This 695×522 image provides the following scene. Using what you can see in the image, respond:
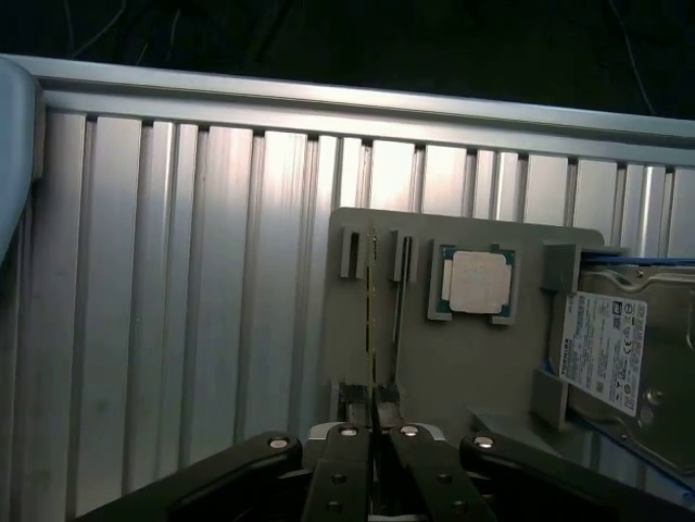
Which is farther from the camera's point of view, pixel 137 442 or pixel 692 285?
pixel 137 442

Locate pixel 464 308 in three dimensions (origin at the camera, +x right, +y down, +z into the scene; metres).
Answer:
(0.083, 0.029, 0.300)

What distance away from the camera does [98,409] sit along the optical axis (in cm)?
30.8

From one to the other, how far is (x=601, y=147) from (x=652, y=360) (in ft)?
0.60

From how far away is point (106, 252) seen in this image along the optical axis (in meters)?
0.31

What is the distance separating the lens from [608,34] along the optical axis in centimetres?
118.7

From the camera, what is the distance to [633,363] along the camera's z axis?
8.94 inches

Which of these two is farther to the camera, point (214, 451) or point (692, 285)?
point (214, 451)

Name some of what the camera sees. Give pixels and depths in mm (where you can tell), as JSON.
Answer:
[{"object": "ram", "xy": [370, 310]}, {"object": "hard drive", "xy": [606, 349], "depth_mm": 249}, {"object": "square silver processor chip", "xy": [479, 283], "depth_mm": 300}, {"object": "holder", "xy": [455, 370], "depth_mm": 314}]

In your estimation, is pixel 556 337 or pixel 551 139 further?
pixel 551 139

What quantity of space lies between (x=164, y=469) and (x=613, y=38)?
1.47 metres

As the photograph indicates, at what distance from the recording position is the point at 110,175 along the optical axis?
306 millimetres

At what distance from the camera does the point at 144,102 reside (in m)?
0.31

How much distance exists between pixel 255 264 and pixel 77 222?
0.13 metres

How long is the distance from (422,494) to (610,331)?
21.9 cm

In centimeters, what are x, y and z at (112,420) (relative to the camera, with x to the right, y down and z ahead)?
(-17.1, 11.2, 30.9)

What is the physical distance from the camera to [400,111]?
31.6 centimetres

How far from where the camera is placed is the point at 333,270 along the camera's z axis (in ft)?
1.01
